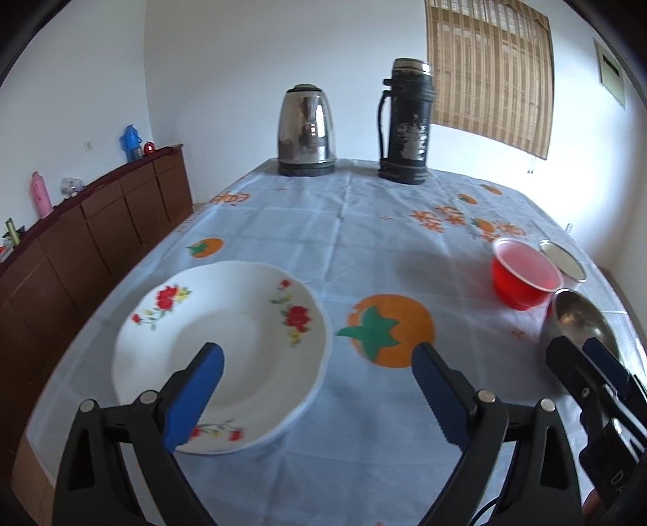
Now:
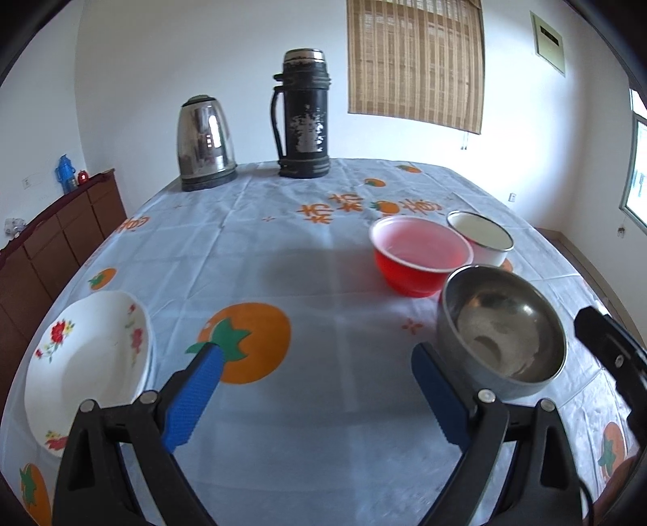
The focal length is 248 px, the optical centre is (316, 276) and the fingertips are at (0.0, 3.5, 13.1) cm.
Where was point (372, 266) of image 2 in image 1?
[484, 278]
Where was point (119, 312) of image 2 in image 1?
[261, 285]
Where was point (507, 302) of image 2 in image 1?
[586, 324]
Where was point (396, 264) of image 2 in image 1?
[515, 278]
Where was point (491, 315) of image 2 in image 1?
[573, 332]
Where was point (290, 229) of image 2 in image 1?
[411, 232]
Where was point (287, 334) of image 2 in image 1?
[431, 328]
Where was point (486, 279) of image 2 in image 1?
[574, 302]
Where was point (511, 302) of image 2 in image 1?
[588, 324]
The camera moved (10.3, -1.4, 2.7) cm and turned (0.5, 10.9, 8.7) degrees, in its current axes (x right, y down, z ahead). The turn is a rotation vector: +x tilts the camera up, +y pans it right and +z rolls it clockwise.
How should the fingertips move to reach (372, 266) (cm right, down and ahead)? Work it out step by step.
Same point in image 1: (484, 278)
Lens distortion: too large to triangulate
Depth by eye ~ 29.2 cm
Right of the camera = (x - centre x) * depth / focal length = (372 - 316) * 29.2 / 248 = 6.6 cm
Down from the camera = (y - centre y) * depth / focal length = (266 - 276) * 29.2 / 248 = -1.2 cm
Offset = (right, down, depth) - fingertips = (6.6, -1.2, 29.2) - (0.0, 3.5, 13.1) = (6.6, -4.7, 16.1) cm
Between the fingers? no
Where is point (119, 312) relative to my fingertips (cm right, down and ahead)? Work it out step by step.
Same point in image 1: (261, 285)
Lens distortion: too large to triangulate
Depth by eye ~ 18.5 cm
Right of the camera ~ -19.3 cm
Down from the camera ~ 3.5 cm
Offset = (right, down, depth) - fingertips = (-19.3, 3.5, 18.5) - (0.0, 3.5, 13.1) = (-19.3, 0.0, 5.4) cm
Between the fingers? no
